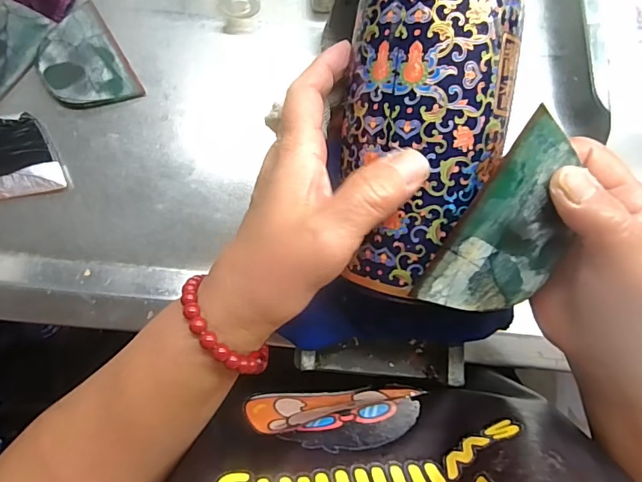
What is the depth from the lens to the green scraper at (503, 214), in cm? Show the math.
Edge pixels: (551, 113), (419, 301)
Real size across the line of sight ≈ 10.5 cm
Size in the image = √((551 - 419)² + (301 - 113)²) = 230 px
Focal length ≈ 450 px
Distance from the camera = focal length × real size / size in the image = 450 × 10.5 / 230 = 20.5 cm
